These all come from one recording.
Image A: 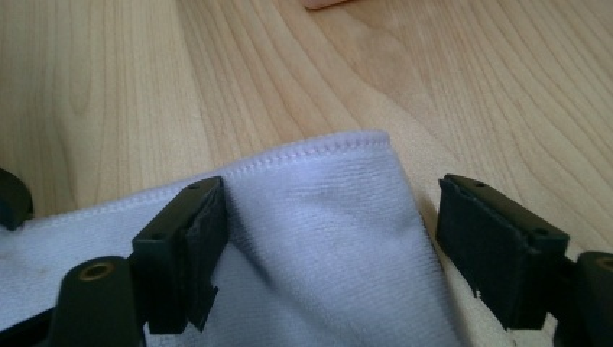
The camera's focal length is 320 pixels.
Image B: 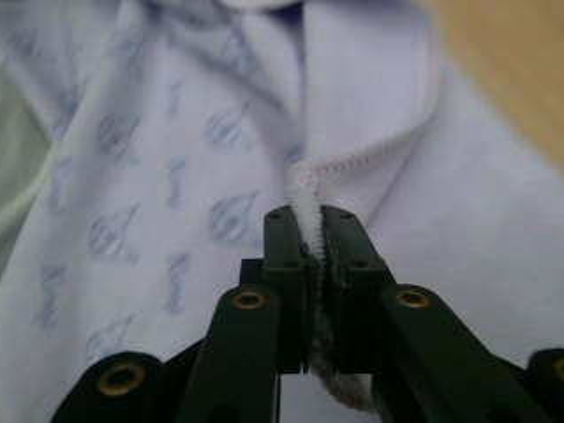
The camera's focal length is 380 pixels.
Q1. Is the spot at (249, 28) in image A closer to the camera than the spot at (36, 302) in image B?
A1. yep

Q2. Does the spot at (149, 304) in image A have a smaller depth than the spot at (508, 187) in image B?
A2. yep

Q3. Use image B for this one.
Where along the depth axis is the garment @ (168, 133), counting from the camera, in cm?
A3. around 20.5 cm

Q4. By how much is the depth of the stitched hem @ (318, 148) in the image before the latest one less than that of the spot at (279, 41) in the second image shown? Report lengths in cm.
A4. 10.8 cm

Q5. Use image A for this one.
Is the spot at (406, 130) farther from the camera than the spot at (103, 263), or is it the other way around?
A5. the spot at (406, 130)

